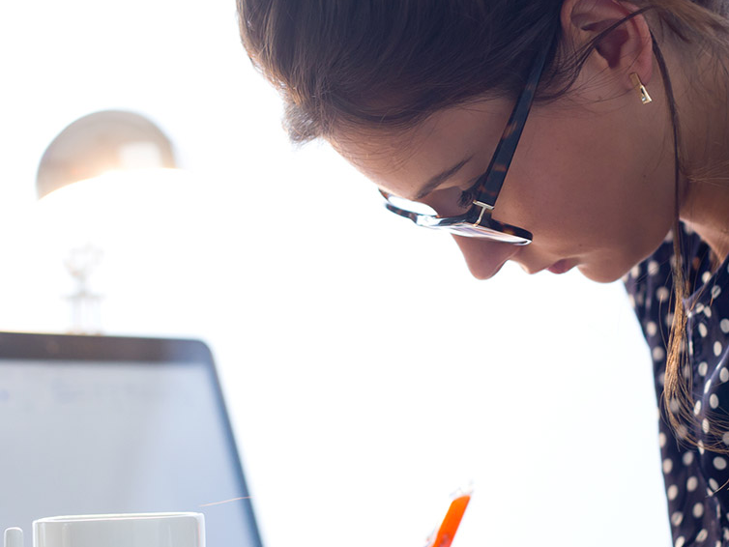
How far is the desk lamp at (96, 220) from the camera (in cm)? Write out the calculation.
Opposite edges: (96, 111), (96, 333)
Actual size ~ 27.1 cm
Size in pixels = 333 - 111 = 222 px
Focal length ~ 990 px
Distance from the camera = focal length * actual size / size in pixels = 990 * 27.1 / 222 = 120.9 cm
